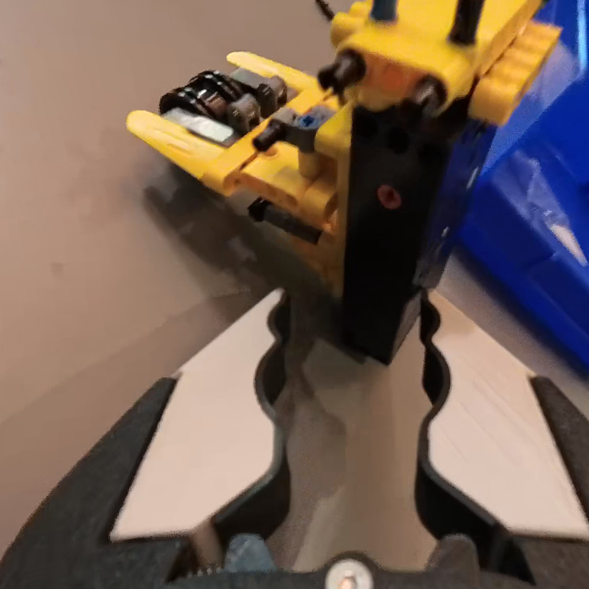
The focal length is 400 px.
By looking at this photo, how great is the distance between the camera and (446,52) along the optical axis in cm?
7.4

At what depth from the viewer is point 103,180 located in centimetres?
15.8

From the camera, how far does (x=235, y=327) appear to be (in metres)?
0.114

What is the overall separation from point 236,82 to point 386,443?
0.152 meters

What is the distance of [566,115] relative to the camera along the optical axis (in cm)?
39.3

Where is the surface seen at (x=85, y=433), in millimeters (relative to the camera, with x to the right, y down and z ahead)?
(-57, 40, 121)

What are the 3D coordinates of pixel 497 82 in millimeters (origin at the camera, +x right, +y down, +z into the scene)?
(41, -42, 78)

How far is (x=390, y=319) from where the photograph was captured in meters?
0.136

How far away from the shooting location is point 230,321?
156mm

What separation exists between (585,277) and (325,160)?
18.0 cm

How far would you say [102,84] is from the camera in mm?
175

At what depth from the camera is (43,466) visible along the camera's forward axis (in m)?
0.114

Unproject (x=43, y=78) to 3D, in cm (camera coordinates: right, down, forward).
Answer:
(-8.4, -7.4, 16.5)

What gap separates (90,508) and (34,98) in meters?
0.146

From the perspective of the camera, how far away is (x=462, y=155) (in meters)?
0.092

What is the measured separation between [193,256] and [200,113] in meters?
0.049
